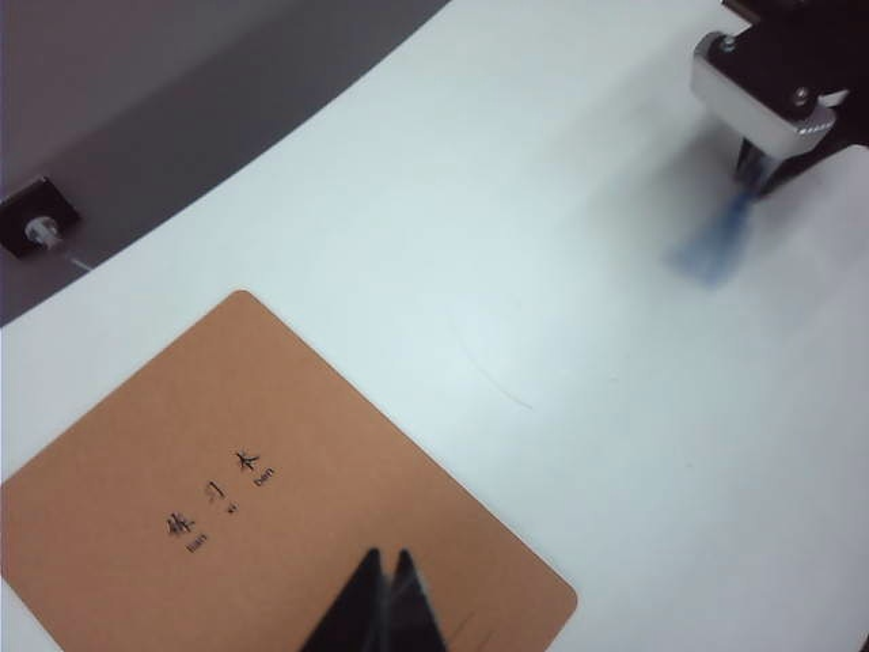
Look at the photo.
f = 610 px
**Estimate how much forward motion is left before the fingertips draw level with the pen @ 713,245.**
Close to 0.310 m.

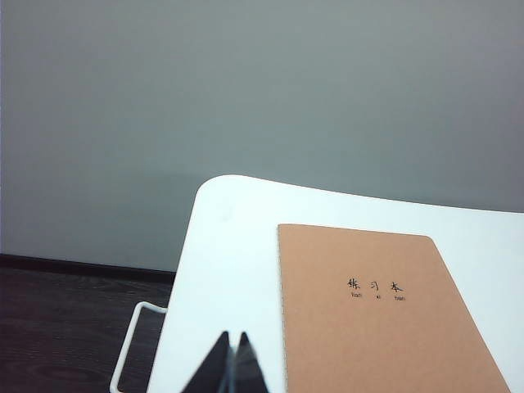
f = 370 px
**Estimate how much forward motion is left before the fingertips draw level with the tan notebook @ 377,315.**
Close to 0.181 m.

